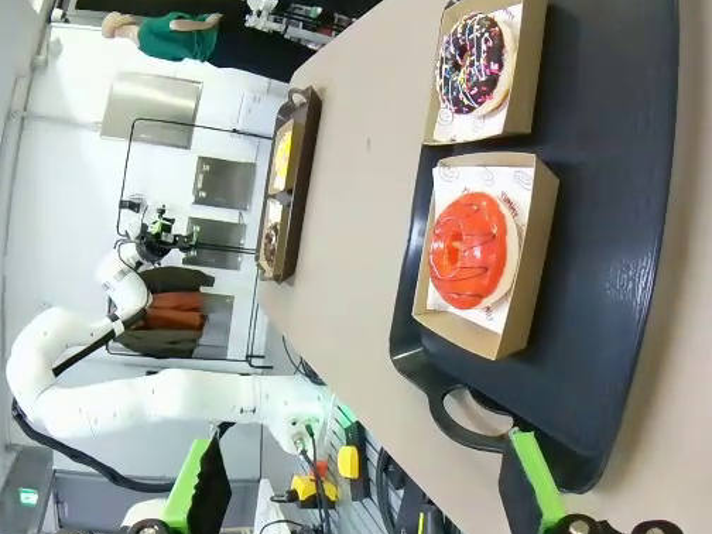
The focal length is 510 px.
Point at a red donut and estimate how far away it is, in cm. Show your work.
Pixel: (471, 249)
Edge pixels: (468, 192), (468, 308)
Apparent size = 308 - 192 = 116 px
Physical size ≈ 9.3 cm
Depth = focal length * physical size / apparent size = 510 * 9.3 / 116 = 40.9 cm
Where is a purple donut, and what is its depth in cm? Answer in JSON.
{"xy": [476, 61], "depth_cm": 37.8}
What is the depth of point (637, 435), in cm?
26.6
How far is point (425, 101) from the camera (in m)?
0.55
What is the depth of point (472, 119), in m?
0.41
